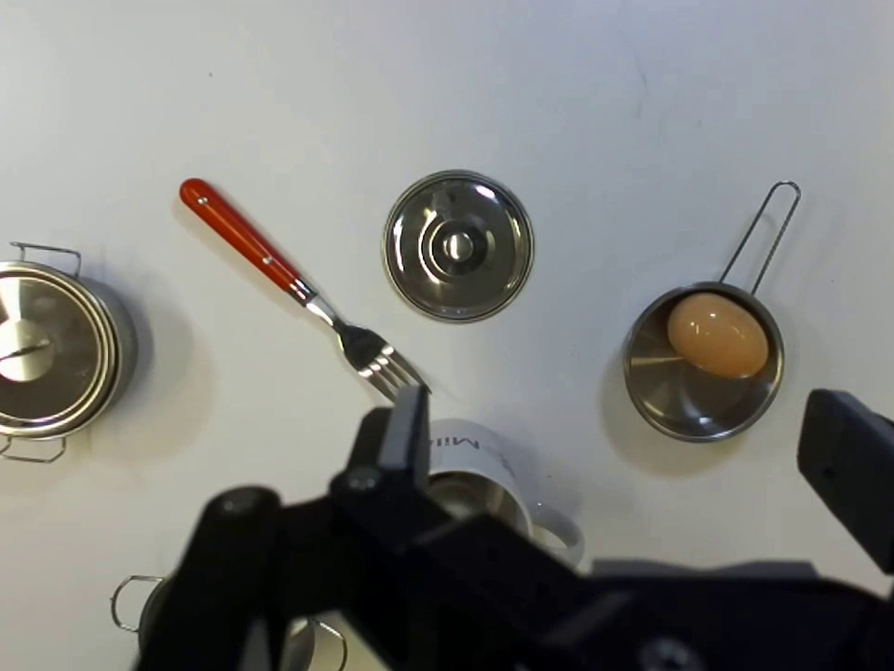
In this image, the depth of the small pan is roughly 17 in.
The straight-line distance between the brown egg @ (719, 336) and the mug @ (467, 450) is 6 in.
The camera sees the mug at a depth of 15 in.
The distance from the camera to the lidded pot is 15 in.
A straight line from the steel lid @ (457, 246) to the small pan @ (697, 411) would be 7 in long.
